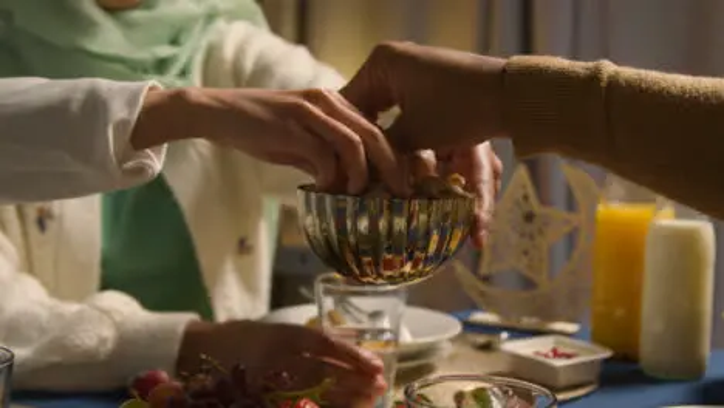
Input: The bowl of nuts at (387, 229) length?
A) 13 centimetres B) 28 centimetres
Output: A) 13 centimetres
Input: Between the small white bowl at (556, 367) and the bowl of nuts at (387, 229), which is at greater depth?
A) the bowl of nuts B) the small white bowl
Output: B) the small white bowl
Input: From end to end, how long is the glass of orange juice at (621, 263)?
A) 18 centimetres B) 86 centimetres C) 39 centimetres
Output: A) 18 centimetres
Input: Whats the length of the small white bowl at (556, 367)
A) 6 centimetres B) 11 centimetres C) 2 centimetres D) 3 centimetres
Output: B) 11 centimetres
Input: Say the depth of the glass of orange juice at (621, 263).
A) 637 centimetres B) 162 centimetres C) 321 centimetres D) 1264 centimetres
Output: B) 162 centimetres
Input: How far is the small white bowl at (556, 367) to the glass of orange juice at (621, 263)?
A) 18 centimetres B) 10 centimetres
Output: A) 18 centimetres
